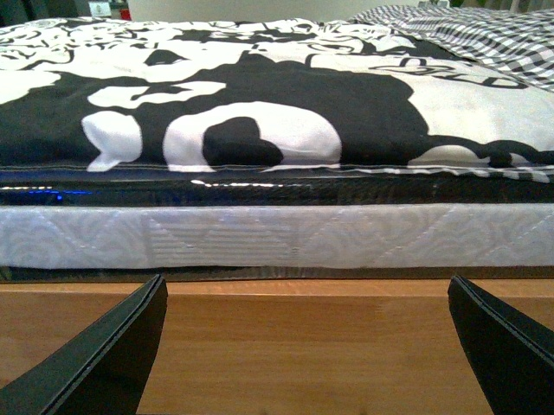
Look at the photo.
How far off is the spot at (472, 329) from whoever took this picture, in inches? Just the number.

3.5

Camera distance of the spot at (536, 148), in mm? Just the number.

231

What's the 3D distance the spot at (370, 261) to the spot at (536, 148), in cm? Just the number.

13.5

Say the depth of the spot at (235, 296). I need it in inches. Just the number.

9.4

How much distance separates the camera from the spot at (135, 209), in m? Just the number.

0.232

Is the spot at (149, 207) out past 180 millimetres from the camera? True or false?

True

